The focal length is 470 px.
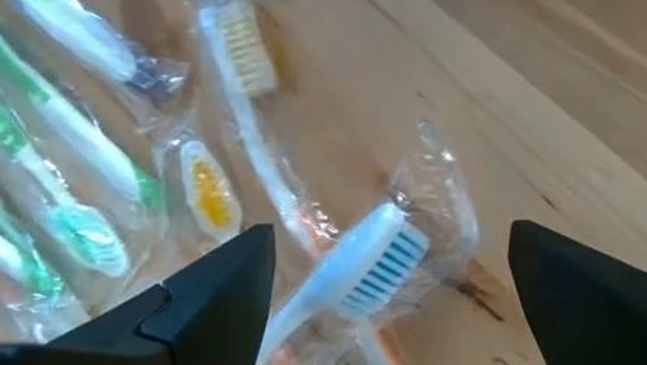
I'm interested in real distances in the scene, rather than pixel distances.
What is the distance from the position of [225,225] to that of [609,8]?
0.120 meters

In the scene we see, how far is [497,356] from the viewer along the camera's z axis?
12.5 cm

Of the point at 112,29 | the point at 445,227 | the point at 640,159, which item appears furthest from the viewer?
the point at 112,29

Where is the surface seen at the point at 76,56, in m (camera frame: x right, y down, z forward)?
(-0.088, -0.045, 0.171)

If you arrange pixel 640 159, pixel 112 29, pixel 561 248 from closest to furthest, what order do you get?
pixel 561 248
pixel 640 159
pixel 112 29

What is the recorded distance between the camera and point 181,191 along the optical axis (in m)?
0.155

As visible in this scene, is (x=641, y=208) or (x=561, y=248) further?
(x=641, y=208)

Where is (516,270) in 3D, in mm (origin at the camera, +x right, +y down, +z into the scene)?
(42, 19, 101)

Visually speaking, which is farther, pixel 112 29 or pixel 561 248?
pixel 112 29

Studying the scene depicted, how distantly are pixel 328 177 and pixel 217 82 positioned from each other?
4.5 cm

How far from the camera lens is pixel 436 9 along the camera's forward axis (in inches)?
4.87

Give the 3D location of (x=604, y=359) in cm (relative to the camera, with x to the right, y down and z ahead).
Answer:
(4.4, 2.8, 7.2)

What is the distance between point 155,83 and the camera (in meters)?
0.160

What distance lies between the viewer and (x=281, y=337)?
142 mm

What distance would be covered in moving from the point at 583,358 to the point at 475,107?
67 mm

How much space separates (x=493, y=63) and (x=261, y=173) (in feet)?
0.239

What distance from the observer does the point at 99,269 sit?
0.552 ft

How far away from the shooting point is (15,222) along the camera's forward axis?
18.4 centimetres

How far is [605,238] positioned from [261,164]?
0.312ft

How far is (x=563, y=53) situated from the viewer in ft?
0.368

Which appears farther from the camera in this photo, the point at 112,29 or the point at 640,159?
the point at 112,29

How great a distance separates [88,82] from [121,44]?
0.020 meters

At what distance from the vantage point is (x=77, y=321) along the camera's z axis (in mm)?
170
